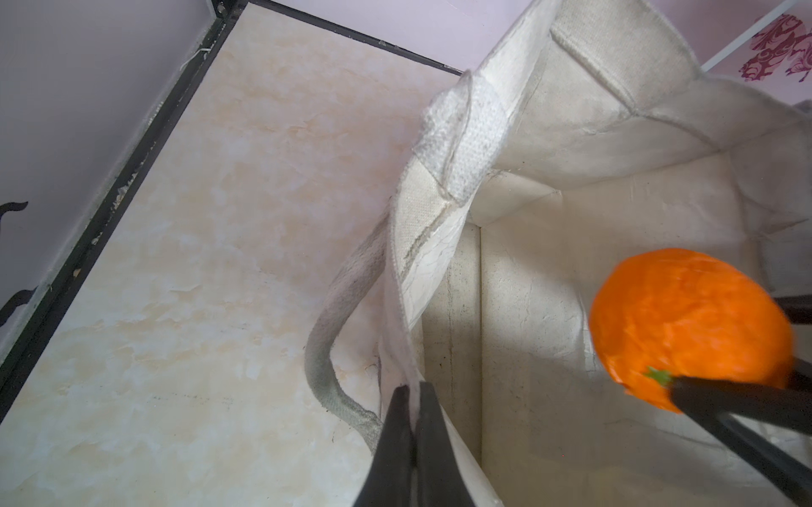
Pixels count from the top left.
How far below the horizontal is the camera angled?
66°
